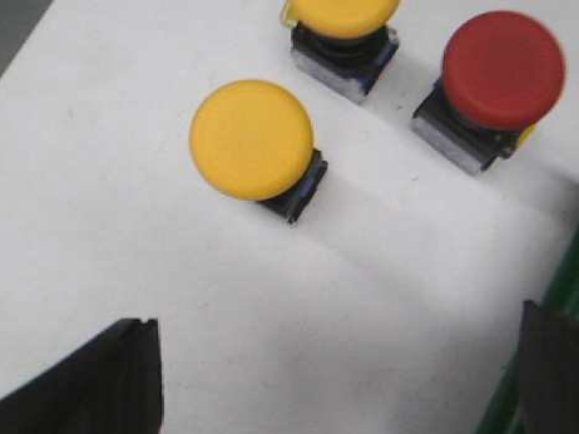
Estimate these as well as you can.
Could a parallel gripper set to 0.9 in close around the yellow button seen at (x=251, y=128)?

no

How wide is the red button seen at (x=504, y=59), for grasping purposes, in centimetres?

3.7 cm

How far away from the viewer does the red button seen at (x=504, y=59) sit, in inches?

7.5 in

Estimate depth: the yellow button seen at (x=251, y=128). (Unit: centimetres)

18.9 cm

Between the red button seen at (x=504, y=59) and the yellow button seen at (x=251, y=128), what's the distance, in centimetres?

8.1 cm

